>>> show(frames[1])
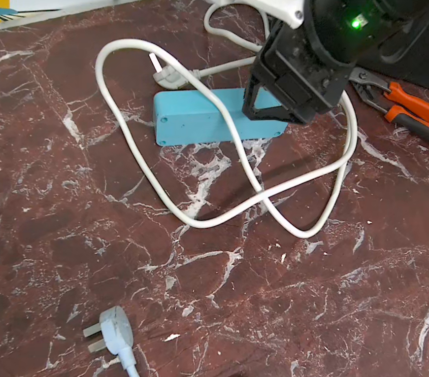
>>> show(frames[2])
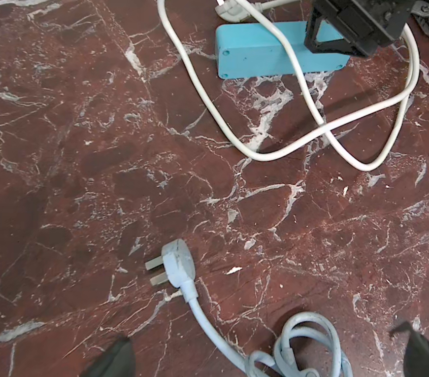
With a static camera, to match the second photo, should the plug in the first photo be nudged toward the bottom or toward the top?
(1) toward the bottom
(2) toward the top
(2) toward the top
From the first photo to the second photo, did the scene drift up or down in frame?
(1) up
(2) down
(1) up
